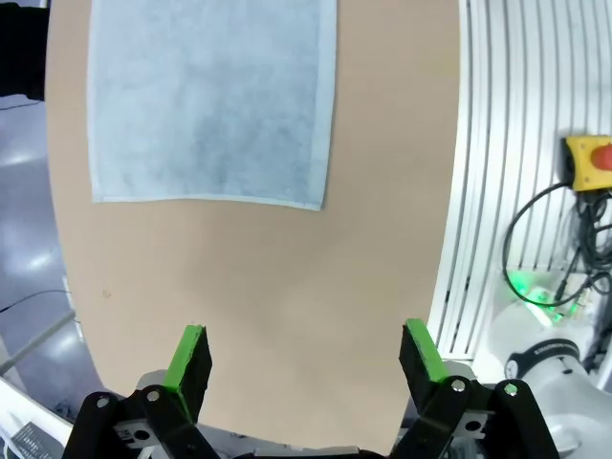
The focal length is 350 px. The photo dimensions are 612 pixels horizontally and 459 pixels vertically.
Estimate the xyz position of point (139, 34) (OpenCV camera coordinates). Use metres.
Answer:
(-0.215, -0.260, 0.361)

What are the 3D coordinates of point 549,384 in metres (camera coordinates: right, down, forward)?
(0.314, 0.192, 0.338)

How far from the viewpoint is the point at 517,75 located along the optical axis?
405mm

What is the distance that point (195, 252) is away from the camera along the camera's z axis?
0.446m

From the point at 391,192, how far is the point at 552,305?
343 millimetres

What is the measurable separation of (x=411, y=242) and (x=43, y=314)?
2.606m

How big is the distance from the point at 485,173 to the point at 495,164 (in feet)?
0.071

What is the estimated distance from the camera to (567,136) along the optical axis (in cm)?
41.4

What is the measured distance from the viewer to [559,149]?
42.4cm

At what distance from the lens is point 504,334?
1.584 ft

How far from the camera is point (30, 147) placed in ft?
4.997

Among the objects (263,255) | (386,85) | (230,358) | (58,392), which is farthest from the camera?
(58,392)

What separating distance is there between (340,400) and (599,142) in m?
0.539

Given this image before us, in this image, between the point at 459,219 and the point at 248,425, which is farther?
the point at 248,425

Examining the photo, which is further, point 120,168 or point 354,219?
point 120,168

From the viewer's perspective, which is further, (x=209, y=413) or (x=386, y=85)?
(x=209, y=413)

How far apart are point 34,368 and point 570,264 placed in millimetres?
3542

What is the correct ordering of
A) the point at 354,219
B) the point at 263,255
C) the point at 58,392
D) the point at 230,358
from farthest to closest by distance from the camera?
the point at 58,392 > the point at 230,358 > the point at 263,255 > the point at 354,219

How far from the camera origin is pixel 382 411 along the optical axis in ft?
1.546

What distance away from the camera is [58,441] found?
2.838ft

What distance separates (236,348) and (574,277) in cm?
55.3

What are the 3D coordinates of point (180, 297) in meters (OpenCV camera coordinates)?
(-0.181, 0.090, 0.477)

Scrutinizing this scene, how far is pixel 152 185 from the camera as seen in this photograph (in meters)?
0.426
